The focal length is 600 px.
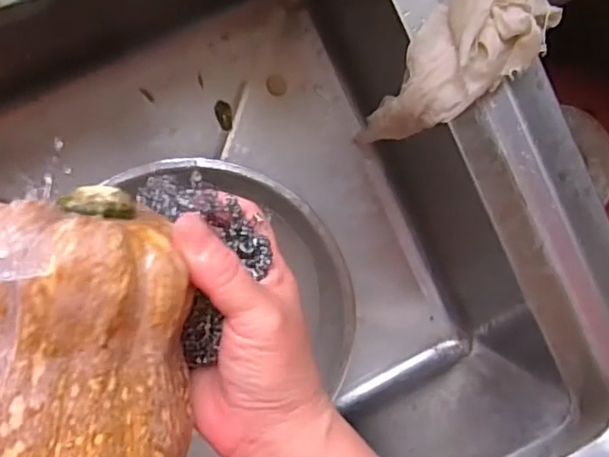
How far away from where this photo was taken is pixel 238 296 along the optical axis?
10.07 inches

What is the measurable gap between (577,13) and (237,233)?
0.702m

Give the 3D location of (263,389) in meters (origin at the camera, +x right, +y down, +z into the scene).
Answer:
(-0.018, 0.071, 0.269)

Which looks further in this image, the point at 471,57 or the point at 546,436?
the point at 546,436

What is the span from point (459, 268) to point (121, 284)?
1.354 feet

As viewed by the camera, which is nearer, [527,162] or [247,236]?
[247,236]

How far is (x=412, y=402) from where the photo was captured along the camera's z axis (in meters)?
0.562

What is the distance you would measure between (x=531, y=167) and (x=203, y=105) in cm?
31.9

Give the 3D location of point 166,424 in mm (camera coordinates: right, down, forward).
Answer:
(-56, 80, 247)

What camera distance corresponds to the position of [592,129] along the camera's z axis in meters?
0.768

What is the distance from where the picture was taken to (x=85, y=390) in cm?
22.6

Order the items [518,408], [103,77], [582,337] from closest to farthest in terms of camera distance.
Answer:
[582,337] → [518,408] → [103,77]

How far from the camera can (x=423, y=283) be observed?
1.999 ft

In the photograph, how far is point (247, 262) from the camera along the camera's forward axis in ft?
0.953

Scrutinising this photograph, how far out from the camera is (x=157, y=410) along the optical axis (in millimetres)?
244

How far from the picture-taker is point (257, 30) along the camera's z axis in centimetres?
57.7

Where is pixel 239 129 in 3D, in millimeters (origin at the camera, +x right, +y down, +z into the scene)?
(-64, -97, 589)

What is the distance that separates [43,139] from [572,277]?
0.474 m

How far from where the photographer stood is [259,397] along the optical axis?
0.270 metres

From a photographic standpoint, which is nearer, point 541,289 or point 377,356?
point 541,289

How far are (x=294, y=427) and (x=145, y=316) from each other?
88mm

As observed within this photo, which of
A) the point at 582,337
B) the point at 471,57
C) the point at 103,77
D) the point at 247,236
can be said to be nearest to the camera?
the point at 247,236

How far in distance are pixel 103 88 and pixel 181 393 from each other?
1.258 feet
